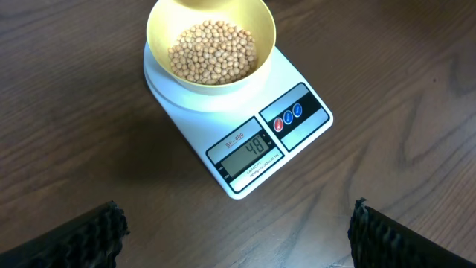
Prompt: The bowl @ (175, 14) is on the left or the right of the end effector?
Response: left

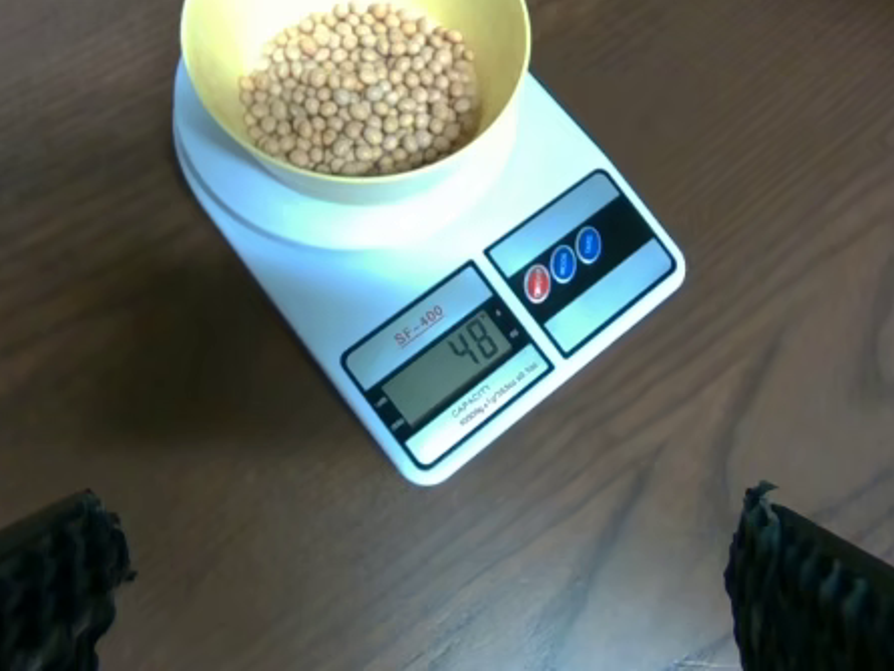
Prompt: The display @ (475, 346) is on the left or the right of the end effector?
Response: right

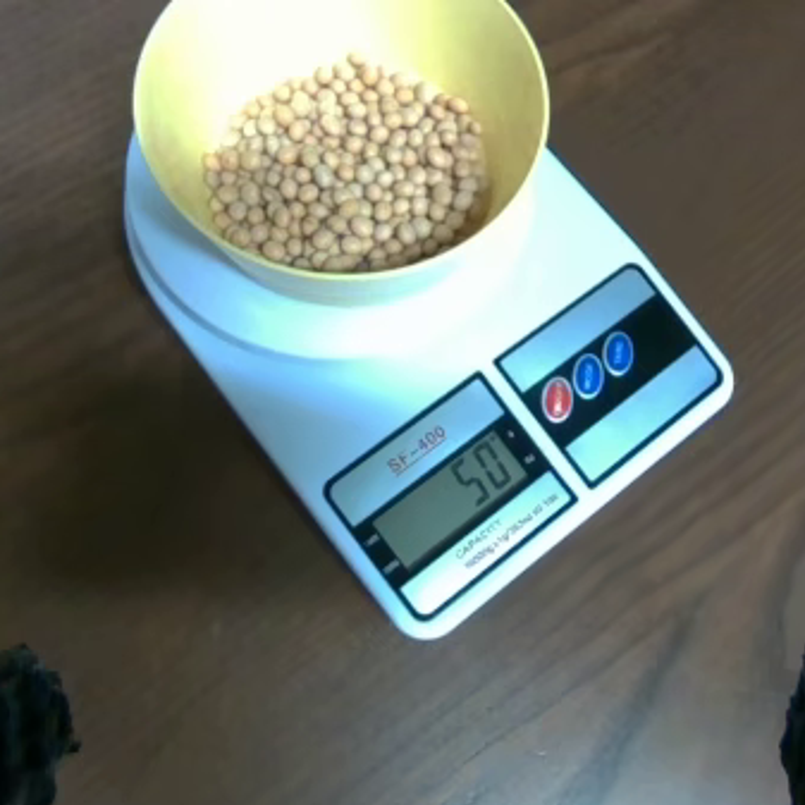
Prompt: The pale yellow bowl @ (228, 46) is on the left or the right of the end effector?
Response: left

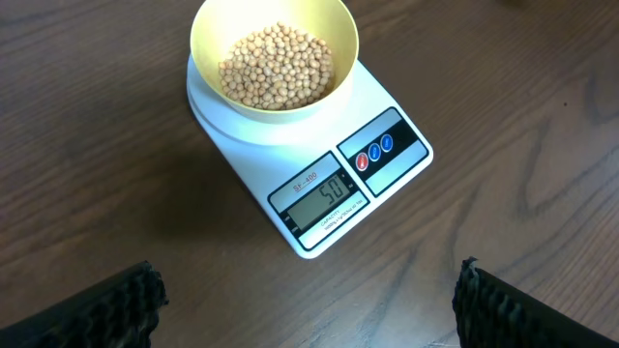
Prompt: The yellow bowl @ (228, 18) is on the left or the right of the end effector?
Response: left

